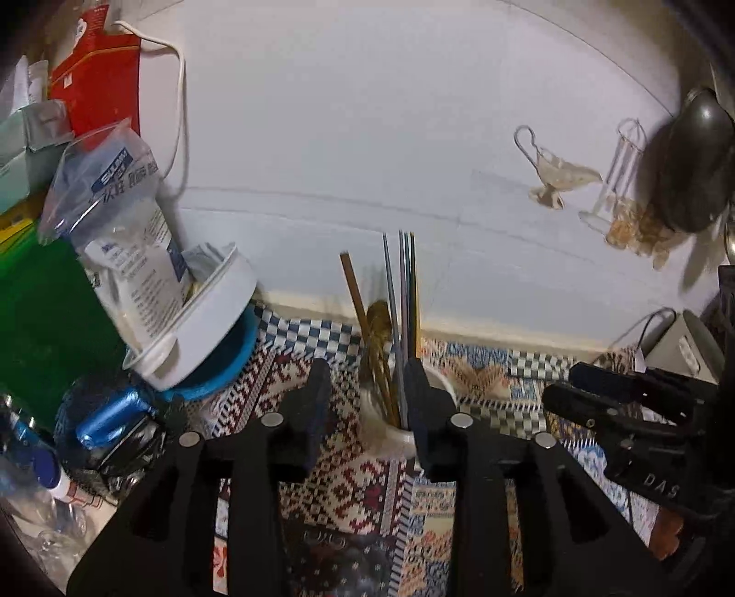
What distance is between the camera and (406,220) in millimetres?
308

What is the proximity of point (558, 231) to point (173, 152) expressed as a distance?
1.623 ft

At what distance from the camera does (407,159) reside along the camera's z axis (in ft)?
0.861

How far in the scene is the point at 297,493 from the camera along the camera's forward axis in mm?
238

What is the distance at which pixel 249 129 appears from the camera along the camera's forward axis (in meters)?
0.248

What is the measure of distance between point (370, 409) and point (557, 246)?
0.299m

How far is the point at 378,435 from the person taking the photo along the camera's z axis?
0.762ft

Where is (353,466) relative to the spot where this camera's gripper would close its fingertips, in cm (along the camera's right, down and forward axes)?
(-1.6, 15.5, 14.3)

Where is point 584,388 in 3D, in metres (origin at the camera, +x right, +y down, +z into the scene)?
(0.147, 0.063, 0.142)

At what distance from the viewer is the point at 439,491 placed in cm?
25.7

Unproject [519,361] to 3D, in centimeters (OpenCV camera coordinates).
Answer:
(24.5, 10.6, 40.2)

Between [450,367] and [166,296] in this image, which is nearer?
[166,296]

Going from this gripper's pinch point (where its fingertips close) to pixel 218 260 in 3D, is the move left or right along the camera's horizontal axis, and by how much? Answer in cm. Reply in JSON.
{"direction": "left", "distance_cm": 14.9}

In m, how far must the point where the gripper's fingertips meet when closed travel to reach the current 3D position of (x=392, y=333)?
0.141

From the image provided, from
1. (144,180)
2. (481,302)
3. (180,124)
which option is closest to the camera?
(144,180)

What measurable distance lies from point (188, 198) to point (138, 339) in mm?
208

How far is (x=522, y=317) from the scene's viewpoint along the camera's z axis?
1.253 ft

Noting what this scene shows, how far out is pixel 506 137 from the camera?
0.754 feet

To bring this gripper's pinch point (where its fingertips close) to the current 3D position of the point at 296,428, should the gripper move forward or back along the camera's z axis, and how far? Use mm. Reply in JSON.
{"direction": "back", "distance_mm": 50}

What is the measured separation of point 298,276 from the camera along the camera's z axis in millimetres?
374

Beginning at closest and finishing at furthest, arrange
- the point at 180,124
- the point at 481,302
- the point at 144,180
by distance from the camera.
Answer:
the point at 144,180, the point at 180,124, the point at 481,302

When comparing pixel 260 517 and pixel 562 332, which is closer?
pixel 260 517

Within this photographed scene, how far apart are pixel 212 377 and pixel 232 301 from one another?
0.351ft

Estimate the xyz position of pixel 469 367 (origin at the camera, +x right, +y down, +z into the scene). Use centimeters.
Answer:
(15.0, 10.6, 39.0)

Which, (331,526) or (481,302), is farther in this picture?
(481,302)

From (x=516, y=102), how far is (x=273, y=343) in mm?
425

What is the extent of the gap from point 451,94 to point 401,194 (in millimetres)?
122
